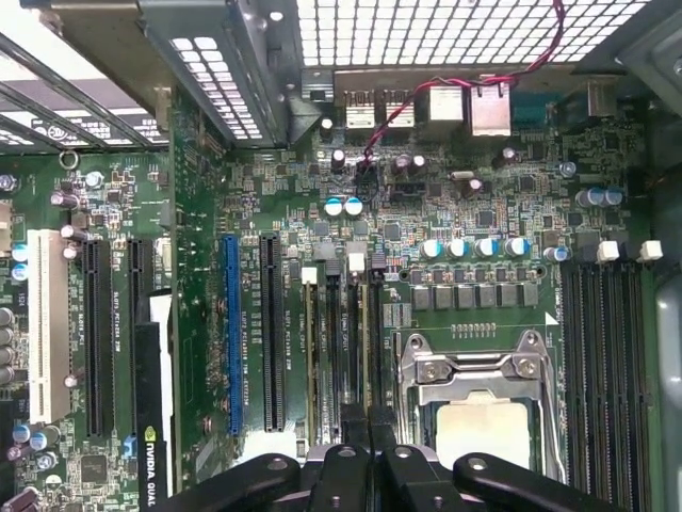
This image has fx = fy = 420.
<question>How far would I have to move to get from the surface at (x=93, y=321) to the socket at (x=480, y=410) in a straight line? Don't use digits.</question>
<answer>one hundred eighty-four millimetres</answer>
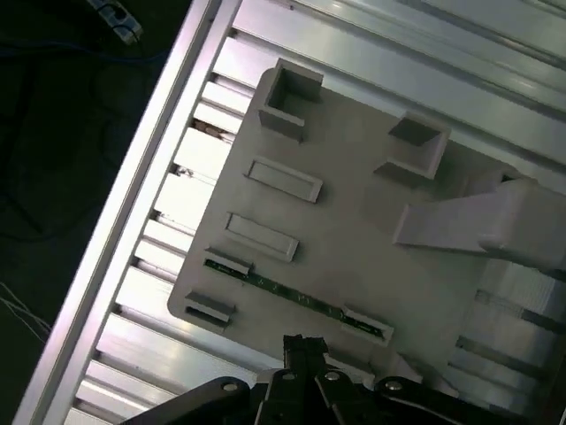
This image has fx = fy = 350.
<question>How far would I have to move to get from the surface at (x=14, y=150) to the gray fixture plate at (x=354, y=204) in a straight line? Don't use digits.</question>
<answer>one thousand two hundred thirty-nine millimetres</answer>
